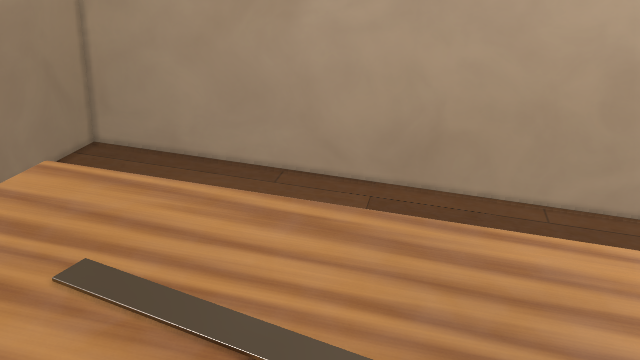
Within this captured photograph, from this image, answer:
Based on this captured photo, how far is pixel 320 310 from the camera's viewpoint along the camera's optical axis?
0.422 meters

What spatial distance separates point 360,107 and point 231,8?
0.717 meters

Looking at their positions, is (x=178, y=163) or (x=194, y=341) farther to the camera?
(x=178, y=163)

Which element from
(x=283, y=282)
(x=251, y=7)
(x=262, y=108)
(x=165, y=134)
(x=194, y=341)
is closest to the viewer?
(x=194, y=341)

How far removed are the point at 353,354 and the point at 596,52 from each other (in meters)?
2.171

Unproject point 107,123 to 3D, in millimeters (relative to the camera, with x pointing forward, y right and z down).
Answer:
(2774, -1078, -287)

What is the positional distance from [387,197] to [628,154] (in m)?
1.012

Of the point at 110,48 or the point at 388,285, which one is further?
the point at 110,48

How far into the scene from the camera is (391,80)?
2.376m

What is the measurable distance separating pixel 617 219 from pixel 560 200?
0.796ft

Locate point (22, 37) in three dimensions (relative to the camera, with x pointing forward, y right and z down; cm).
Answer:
(224.7, -122.2, -58.5)

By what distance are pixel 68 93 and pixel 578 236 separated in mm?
2344

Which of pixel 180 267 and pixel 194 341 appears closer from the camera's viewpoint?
pixel 194 341

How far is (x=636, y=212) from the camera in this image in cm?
235.7

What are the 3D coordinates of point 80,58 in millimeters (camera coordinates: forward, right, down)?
(2631, -1152, -584)

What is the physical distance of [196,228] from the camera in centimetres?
52.9

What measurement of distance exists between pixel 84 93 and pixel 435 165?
173.8 cm

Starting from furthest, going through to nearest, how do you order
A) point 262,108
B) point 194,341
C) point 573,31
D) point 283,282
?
point 262,108, point 573,31, point 283,282, point 194,341

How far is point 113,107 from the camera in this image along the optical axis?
2731mm

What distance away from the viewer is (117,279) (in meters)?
0.436

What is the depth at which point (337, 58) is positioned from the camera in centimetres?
239.2

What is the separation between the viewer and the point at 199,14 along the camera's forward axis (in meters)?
2.454

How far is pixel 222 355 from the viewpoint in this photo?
370 mm
